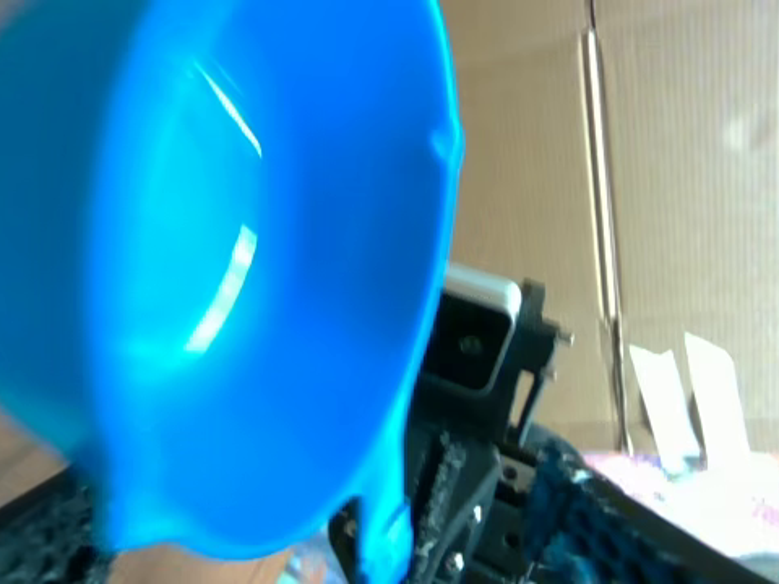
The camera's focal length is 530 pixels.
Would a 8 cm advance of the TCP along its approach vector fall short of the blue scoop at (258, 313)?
no
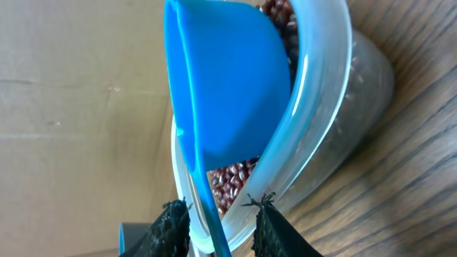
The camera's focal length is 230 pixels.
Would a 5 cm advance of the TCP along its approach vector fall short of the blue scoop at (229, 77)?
no
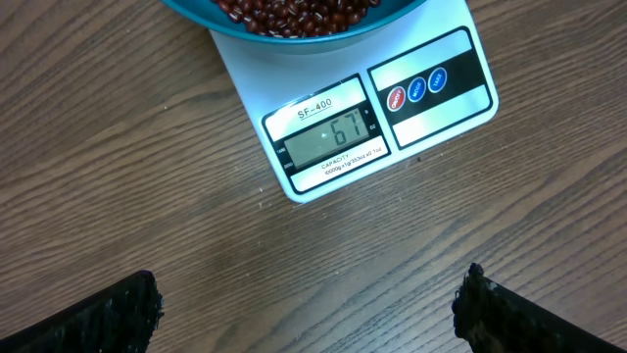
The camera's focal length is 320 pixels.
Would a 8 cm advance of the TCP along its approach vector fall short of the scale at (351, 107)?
yes
